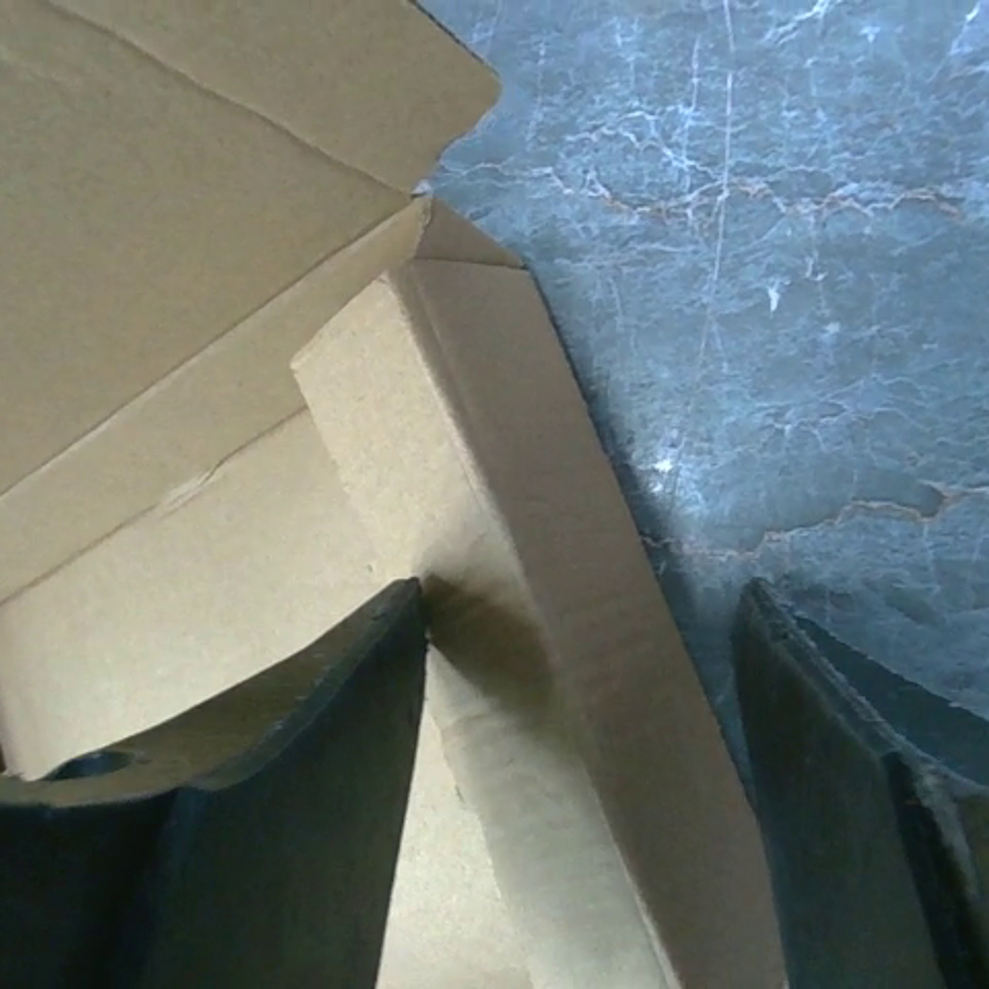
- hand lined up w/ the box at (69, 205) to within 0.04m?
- No
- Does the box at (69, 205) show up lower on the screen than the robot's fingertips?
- No
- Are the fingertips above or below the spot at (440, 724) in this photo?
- Above
